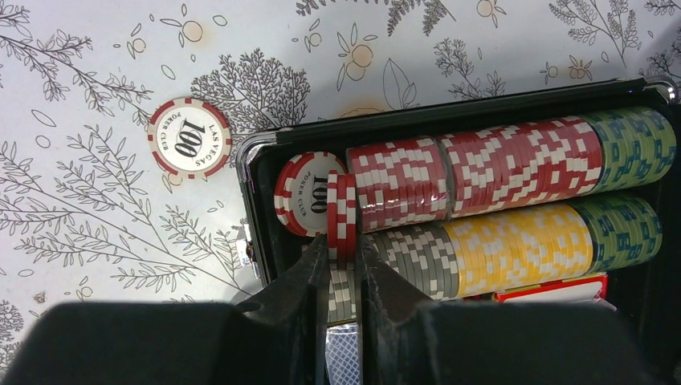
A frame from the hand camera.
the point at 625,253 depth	16.6 centimeters
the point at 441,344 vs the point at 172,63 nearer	the point at 441,344
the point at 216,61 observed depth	16.6 centimeters
